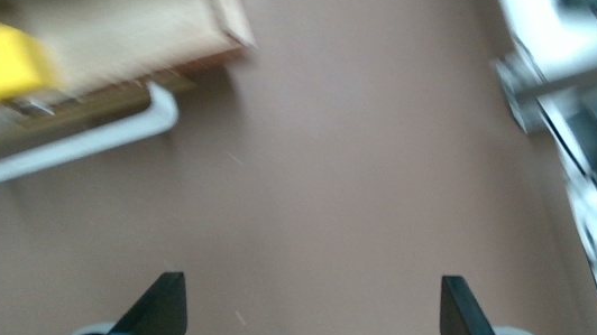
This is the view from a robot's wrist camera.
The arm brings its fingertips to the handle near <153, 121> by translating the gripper 8.2 in to the left, 1.1 in up and 13.5 in forward.
